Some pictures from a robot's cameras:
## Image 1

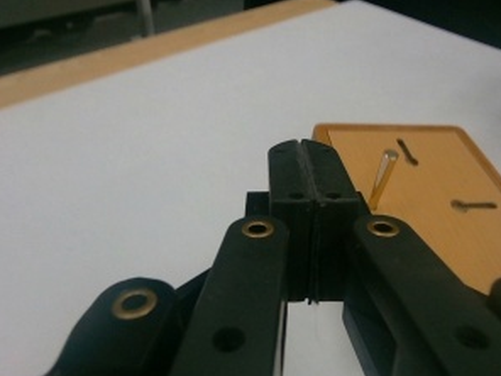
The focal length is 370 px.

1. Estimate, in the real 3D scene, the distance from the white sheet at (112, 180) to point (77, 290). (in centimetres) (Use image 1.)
8.1
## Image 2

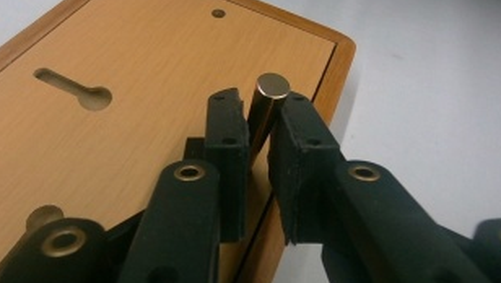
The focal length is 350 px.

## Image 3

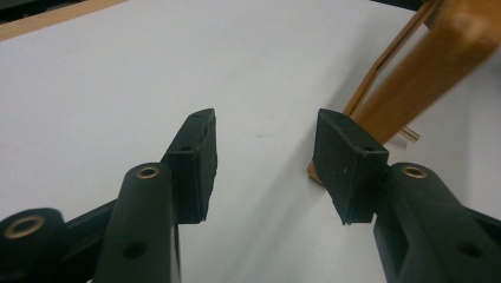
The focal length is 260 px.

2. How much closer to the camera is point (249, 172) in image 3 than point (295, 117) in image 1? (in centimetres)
13.1
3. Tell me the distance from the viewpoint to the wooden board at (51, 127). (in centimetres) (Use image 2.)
10.9
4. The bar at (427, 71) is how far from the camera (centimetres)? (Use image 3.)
10.6
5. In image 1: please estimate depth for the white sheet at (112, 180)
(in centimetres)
24.6
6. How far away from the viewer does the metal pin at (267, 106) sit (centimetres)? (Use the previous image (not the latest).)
8.5
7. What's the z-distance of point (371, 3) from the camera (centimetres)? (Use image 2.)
22.1
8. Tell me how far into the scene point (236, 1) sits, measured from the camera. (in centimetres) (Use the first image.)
237.9
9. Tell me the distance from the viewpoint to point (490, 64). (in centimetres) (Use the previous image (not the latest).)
20.3
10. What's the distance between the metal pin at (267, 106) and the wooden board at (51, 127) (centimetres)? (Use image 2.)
7.2
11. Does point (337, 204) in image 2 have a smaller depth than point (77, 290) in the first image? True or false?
true
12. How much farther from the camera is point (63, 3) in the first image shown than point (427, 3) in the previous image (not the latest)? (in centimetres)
120.3
